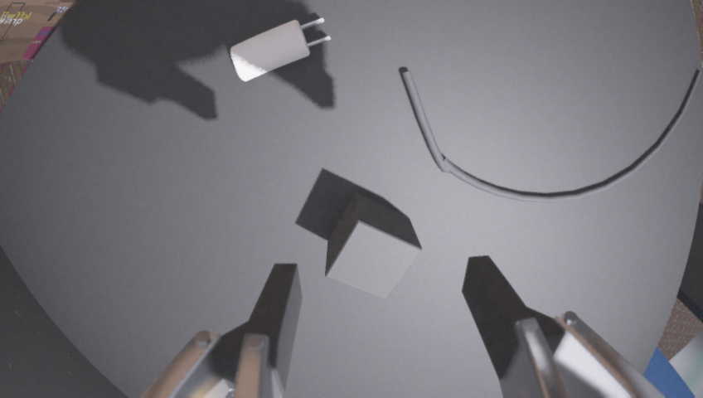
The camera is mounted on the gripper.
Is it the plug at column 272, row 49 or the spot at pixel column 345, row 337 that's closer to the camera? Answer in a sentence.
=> It looks like the plug at column 272, row 49 is nearer.
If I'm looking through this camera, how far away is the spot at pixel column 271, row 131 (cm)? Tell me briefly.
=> Roughly 21 centimetres.
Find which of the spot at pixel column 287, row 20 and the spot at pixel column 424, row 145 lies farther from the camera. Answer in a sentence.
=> The spot at pixel column 424, row 145, it's more distant.
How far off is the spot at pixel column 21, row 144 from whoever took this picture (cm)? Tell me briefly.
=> Approximately 20 centimetres.
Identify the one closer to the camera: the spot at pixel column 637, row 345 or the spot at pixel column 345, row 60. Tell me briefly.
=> The spot at pixel column 345, row 60.
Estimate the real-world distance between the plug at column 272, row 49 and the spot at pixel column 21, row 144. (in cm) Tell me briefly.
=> Roughly 31 centimetres in a straight line.
